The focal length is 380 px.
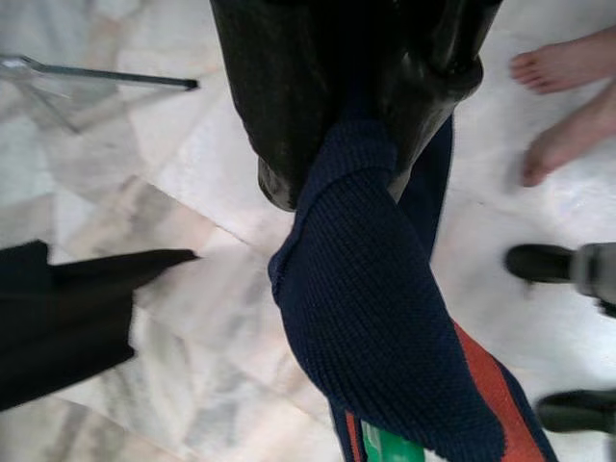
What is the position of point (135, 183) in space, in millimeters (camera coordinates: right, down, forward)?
(-460, -143, 1025)

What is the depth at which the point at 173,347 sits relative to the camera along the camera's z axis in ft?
3.217

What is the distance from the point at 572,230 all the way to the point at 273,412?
73.7 cm

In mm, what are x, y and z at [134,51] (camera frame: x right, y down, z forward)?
(-464, -496, 1025)

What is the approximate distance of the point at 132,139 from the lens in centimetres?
102.8

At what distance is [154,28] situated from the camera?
1003 millimetres

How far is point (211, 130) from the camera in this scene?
3.138ft

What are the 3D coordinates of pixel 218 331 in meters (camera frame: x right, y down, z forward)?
(-0.220, 0.231, 0.944)

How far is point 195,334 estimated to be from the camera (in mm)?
962

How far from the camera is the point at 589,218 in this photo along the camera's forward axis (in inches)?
27.88

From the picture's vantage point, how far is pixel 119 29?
1.038 metres

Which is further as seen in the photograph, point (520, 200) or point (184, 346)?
point (184, 346)

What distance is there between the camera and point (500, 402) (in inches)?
3.63

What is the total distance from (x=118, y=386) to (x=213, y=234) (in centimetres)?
50.1

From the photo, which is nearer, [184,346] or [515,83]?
[515,83]

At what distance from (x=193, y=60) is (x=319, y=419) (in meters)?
0.919

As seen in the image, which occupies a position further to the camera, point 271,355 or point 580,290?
point 271,355

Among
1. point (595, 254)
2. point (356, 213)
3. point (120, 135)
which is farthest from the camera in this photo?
point (120, 135)

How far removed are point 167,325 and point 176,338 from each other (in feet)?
0.131

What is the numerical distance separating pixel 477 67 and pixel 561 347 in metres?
0.821

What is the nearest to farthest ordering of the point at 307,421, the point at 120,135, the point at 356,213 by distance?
the point at 356,213 < the point at 307,421 < the point at 120,135

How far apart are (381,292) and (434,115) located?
30mm

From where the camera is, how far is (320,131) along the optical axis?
6.4 cm
